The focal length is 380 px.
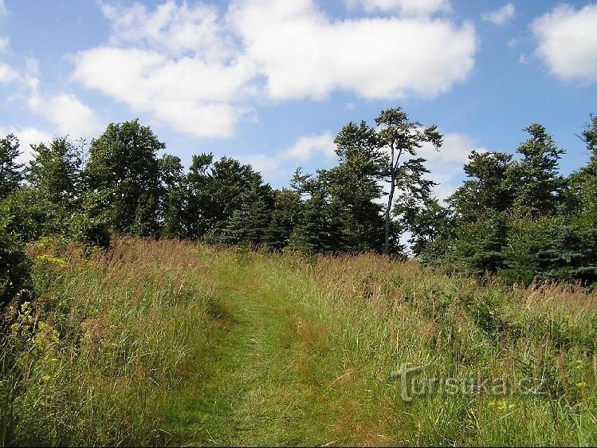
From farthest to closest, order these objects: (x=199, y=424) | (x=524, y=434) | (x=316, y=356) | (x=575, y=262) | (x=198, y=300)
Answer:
(x=575, y=262) → (x=198, y=300) → (x=316, y=356) → (x=199, y=424) → (x=524, y=434)

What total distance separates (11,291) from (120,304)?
5.51 ft

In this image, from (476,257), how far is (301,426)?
14.0 m

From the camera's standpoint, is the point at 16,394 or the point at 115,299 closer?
the point at 16,394

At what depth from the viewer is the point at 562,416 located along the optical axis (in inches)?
137

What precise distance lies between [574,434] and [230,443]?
3087 millimetres

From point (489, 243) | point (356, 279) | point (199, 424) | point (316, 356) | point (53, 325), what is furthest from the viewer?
point (489, 243)

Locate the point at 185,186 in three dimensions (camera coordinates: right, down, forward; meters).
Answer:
(-12.84, -4.29, 42.80)

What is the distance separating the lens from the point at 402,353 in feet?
16.2

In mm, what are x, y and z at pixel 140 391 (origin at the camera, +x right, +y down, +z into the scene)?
(-1780, 1893, 4252)

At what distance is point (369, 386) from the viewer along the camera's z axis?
4637 mm

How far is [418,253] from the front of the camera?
36511 mm

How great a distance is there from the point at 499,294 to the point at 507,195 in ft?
100.0

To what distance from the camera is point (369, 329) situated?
5.98 m

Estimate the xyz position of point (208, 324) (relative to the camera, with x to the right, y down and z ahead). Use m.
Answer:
(-1.68, 1.87, 7.05)

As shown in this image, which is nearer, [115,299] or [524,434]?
[524,434]

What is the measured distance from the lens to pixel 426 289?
315 inches

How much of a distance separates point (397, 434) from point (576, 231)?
12.5m

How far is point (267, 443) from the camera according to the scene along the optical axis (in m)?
3.68

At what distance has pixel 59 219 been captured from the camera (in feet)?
32.9

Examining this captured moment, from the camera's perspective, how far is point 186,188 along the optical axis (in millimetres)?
42488

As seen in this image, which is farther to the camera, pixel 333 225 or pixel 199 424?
pixel 333 225

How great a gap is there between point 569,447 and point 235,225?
24.5 metres
